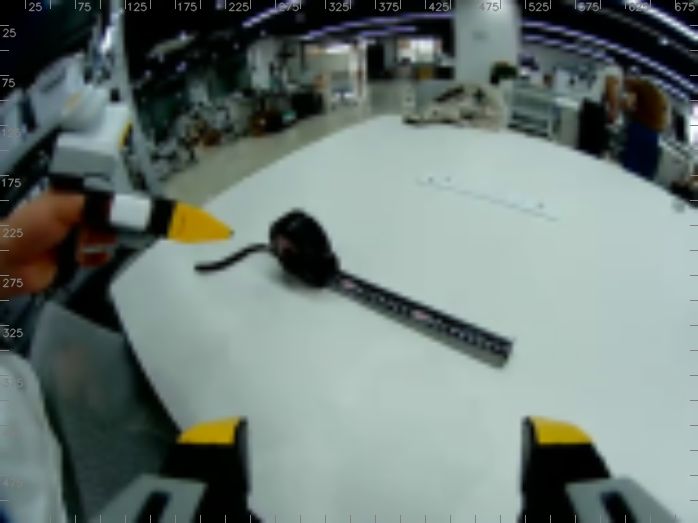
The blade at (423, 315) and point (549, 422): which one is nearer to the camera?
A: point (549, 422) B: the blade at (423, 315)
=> A
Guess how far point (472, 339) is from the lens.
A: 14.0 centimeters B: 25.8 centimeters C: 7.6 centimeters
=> B
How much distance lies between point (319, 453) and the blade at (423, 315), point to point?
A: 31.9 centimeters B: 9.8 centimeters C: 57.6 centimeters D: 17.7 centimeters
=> D
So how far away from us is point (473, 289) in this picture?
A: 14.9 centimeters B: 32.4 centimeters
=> B
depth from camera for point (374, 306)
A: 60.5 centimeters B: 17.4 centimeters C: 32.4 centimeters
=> C
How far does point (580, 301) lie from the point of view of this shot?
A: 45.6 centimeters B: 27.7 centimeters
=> B
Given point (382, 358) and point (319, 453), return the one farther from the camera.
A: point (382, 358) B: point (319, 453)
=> A
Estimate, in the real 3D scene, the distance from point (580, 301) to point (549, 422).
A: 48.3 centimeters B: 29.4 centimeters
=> B
